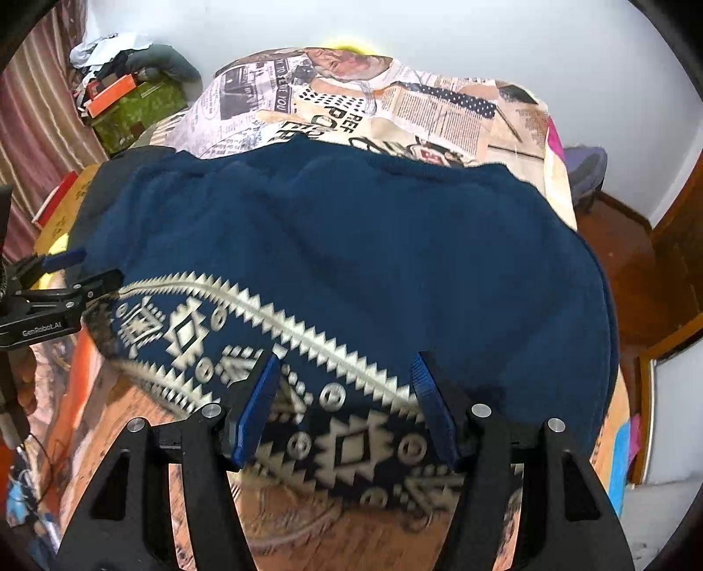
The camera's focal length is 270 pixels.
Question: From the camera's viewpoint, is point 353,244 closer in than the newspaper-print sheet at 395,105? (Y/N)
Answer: Y

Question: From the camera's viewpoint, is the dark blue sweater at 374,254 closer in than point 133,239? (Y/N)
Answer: Y

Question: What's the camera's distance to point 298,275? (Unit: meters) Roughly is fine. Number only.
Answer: 0.14

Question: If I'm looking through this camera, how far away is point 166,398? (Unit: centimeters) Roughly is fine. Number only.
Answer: 13

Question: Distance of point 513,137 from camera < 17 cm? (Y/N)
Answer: N

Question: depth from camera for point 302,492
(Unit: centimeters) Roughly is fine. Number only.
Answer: 10

